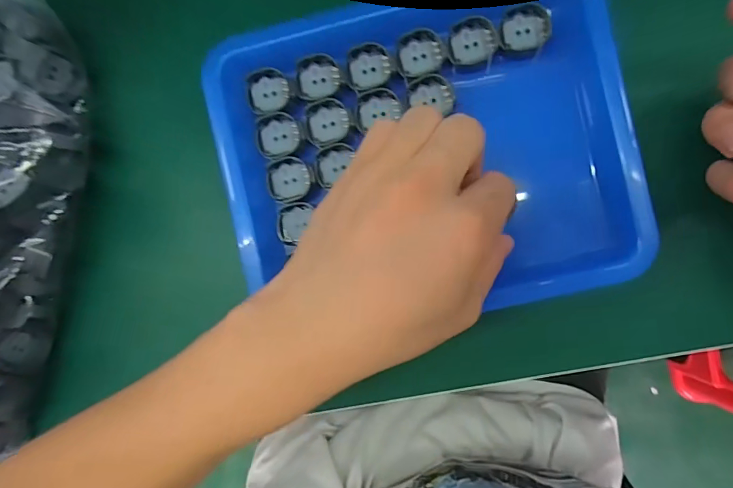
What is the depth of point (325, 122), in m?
0.24
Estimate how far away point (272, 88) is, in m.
0.24
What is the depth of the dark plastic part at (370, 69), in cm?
24.4
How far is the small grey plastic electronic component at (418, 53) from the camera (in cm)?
24.2
